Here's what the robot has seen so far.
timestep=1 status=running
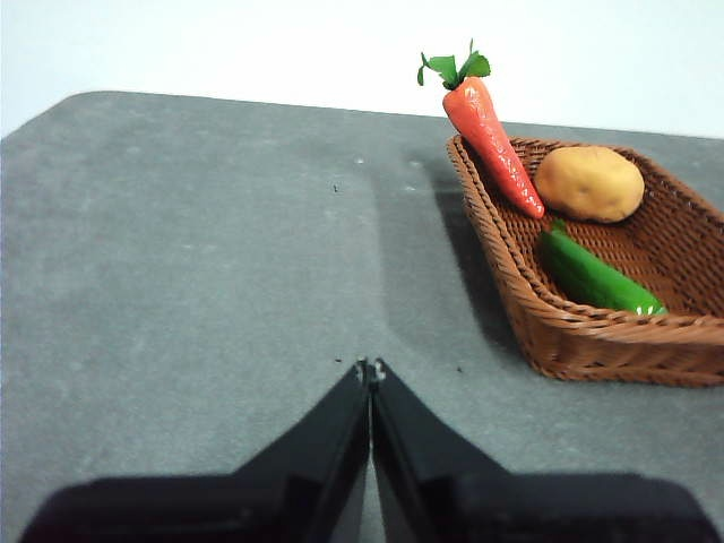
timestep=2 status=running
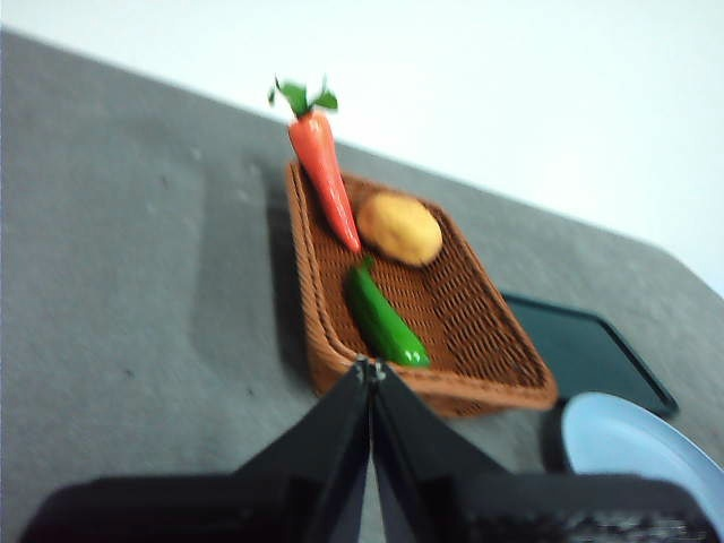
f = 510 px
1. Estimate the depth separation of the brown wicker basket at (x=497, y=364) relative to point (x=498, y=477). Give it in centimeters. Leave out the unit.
35.8
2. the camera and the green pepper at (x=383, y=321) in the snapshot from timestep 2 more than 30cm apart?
Yes
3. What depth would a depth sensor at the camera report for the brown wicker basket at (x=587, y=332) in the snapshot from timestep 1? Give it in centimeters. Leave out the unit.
25.3
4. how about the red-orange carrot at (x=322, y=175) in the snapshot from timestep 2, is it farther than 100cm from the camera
No
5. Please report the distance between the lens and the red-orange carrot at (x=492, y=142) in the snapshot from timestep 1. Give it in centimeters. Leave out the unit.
45.8
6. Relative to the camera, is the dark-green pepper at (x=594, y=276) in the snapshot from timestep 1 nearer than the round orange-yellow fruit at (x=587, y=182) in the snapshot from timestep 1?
Yes
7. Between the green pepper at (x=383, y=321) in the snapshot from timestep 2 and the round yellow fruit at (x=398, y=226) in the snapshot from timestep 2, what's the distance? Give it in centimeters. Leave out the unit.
13.8
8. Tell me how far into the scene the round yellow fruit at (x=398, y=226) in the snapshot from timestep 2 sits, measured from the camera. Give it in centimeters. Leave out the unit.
50.1
